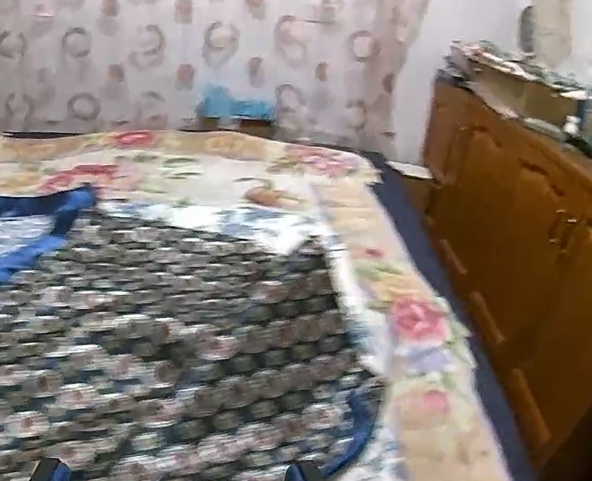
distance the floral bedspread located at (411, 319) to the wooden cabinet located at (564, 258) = 25.1 inches
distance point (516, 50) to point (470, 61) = 18.3 inches
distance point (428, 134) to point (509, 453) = 67.8 inches
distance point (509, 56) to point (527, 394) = 43.3 inches
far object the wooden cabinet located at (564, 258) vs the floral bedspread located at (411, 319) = the wooden cabinet
